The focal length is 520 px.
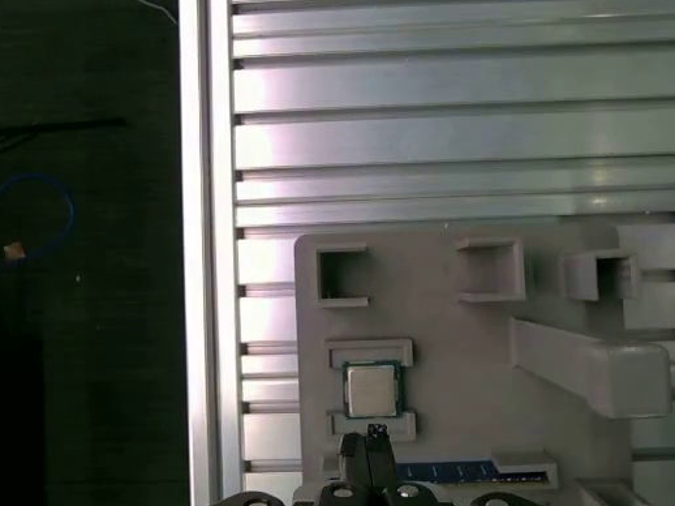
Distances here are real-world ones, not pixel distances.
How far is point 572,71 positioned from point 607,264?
0.14 meters

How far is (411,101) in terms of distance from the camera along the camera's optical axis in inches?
14.10

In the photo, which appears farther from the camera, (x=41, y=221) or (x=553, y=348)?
(x=41, y=221)

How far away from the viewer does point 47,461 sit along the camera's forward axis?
1209mm

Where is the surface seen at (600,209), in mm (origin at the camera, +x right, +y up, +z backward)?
(180, 30, -352)

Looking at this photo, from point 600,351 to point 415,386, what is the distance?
0.503 feet

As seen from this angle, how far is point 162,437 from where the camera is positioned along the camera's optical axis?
120.2cm

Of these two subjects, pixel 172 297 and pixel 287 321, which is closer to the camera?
pixel 287 321

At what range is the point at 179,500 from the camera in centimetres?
119.6

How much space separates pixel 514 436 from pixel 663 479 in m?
0.11

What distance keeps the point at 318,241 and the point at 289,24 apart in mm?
157

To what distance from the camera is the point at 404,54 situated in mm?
360

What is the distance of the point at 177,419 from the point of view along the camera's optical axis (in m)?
1.20

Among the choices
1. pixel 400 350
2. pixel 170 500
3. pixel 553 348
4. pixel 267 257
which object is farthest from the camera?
pixel 170 500

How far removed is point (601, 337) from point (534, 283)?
0.186 ft

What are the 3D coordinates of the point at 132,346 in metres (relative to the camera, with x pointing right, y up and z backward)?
(-0.486, -0.221, -1.214)

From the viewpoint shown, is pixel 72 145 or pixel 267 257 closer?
pixel 267 257

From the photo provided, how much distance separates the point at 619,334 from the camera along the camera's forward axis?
343 millimetres

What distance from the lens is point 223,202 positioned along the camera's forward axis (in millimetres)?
359

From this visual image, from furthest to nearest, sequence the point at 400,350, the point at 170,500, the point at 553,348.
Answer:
the point at 170,500, the point at 400,350, the point at 553,348

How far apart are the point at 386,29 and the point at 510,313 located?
0.21 meters

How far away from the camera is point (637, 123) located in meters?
0.35

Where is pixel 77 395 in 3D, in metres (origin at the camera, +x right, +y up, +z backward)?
(-0.618, -0.339, -1.214)
